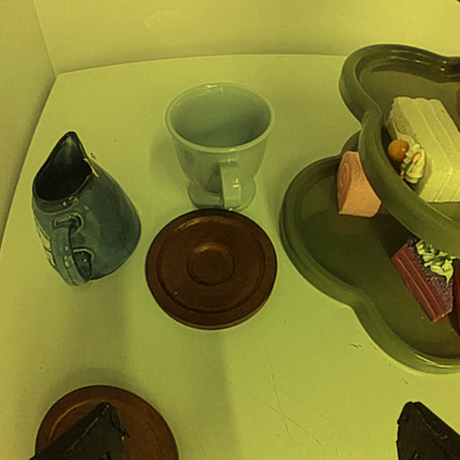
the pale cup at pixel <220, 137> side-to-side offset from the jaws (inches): left 1.6
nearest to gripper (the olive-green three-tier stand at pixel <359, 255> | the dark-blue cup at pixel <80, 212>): dark-blue cup
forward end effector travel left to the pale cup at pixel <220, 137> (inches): 10.7
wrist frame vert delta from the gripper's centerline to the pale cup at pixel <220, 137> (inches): up 1.3
